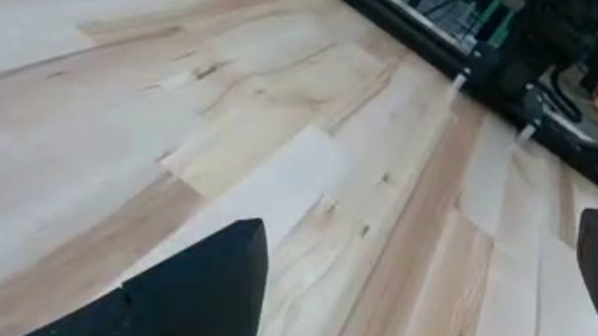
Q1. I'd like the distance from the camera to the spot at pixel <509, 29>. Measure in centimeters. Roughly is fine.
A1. 68 cm

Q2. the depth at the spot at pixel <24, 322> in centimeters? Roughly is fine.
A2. 24 cm

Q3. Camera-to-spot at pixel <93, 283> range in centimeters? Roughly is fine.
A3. 27 cm

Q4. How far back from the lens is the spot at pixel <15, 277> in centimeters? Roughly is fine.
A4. 25 cm

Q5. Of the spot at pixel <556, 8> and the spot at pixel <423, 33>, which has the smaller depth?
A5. the spot at pixel <556, 8>

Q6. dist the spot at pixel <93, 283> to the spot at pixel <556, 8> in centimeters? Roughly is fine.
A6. 54 cm

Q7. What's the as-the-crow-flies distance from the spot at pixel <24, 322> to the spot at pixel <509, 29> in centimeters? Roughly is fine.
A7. 61 cm

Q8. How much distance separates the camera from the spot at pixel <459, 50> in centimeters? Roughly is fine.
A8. 77 cm

